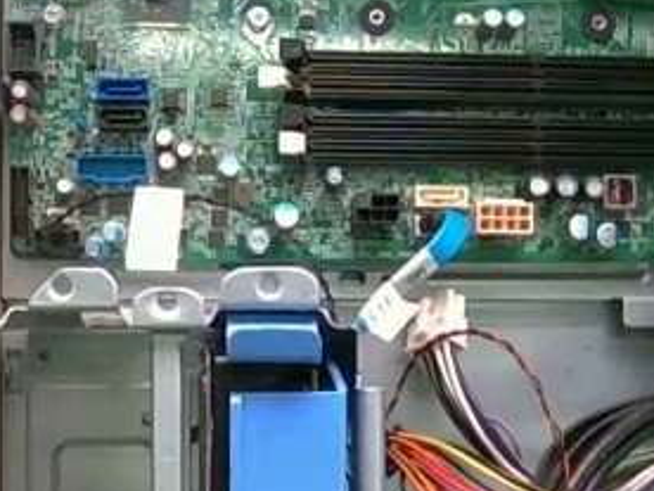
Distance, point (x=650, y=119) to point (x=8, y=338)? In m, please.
0.229
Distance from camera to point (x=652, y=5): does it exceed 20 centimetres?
Yes
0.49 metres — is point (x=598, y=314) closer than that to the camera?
Yes
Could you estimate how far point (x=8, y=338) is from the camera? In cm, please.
31.2
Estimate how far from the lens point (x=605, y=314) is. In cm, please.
33.4
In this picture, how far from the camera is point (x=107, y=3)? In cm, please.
31.2
